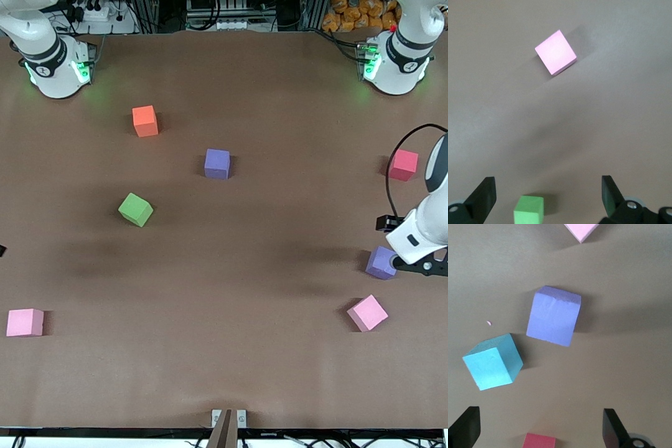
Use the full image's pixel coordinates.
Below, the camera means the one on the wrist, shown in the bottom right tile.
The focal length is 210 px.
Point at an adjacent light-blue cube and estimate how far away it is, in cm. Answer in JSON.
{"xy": [492, 362], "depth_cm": 30.5}
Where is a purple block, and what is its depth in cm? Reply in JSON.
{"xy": [553, 316], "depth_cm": 26.6}
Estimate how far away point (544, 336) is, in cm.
27.8
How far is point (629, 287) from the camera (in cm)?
29.9
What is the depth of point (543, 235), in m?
0.285
